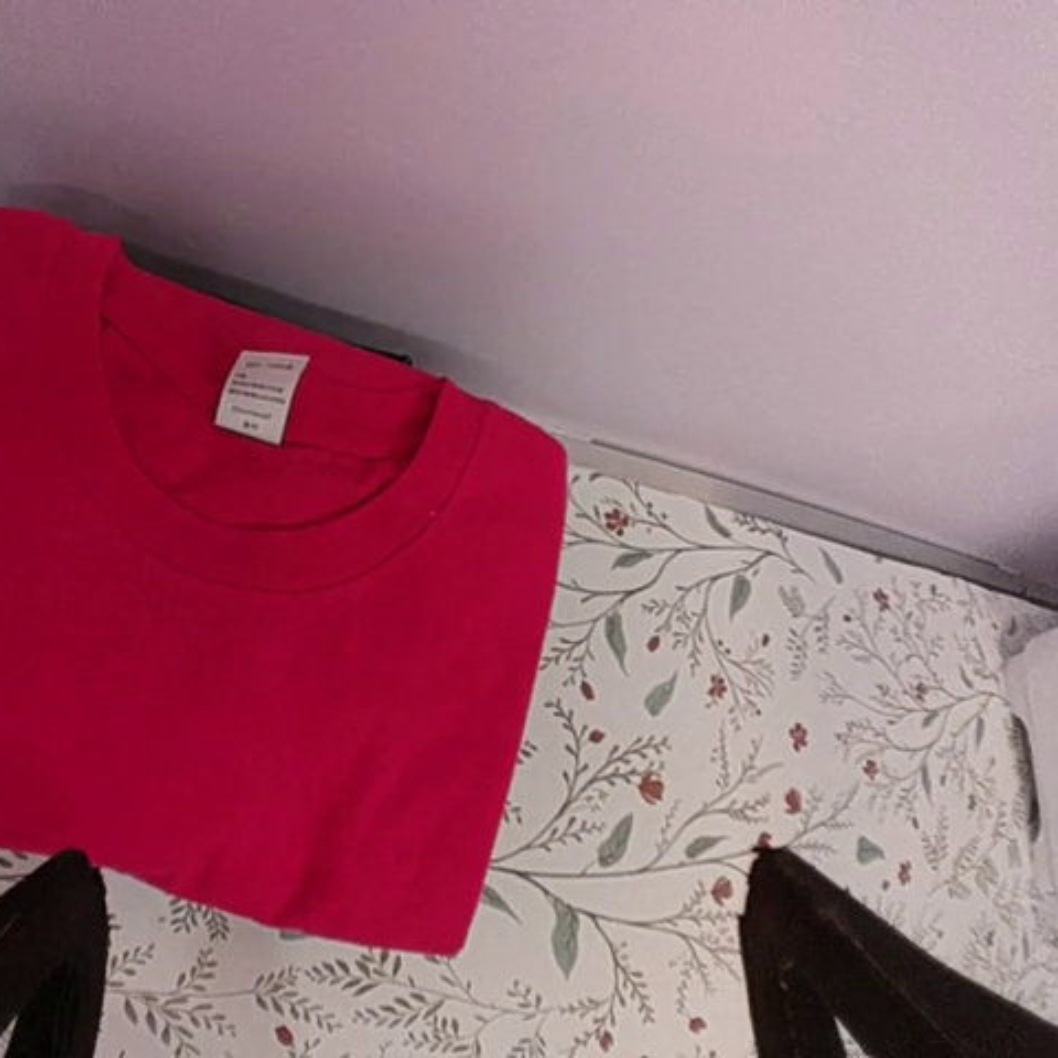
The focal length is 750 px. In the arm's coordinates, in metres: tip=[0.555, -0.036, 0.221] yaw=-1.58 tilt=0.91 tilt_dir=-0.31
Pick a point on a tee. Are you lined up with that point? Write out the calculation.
Tee: at (102, 622)
Spot straight below the gripper: (260, 855)
Error right in the picture ≈ -0.057 m
Error up in the picture ≈ 0.068 m
Picture right, in the arm's axes = (cos(yaw), sin(yaw)) = (cos(-1.58), sin(-1.58)) = (-0.009, -1.000)
Picture up, in the arm's axes = (-sin(yaw), cos(yaw)) = (1.000, -0.009)
Move = error right × picture right + error up × picture up = -0.057 × (-0.009, -1.000) + 0.068 × (1.000, -0.009) = (0.069, 0.056) m
Target = tip + move = (0.555, -0.036) + (0.069, 0.056) = (0.624, 0.020) m
Distance to move = √(0.069² + 0.056²) = 0.089 m
Lined up (within 0.02 m)? 0.089 ≥ 0.02, so no
